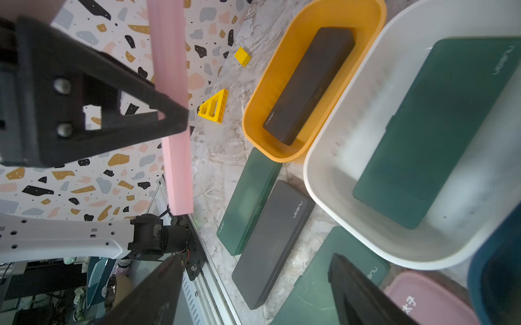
To drag the white bin located at (464, 211) toward the centre of the photo, which way should it be pulled, left or right?
[A] left
[B] right
A
Once the photo is flipped top to bottom, which side of the frame holds the yellow bin located at (357, 15), right or left?
[A] left
[B] right
B
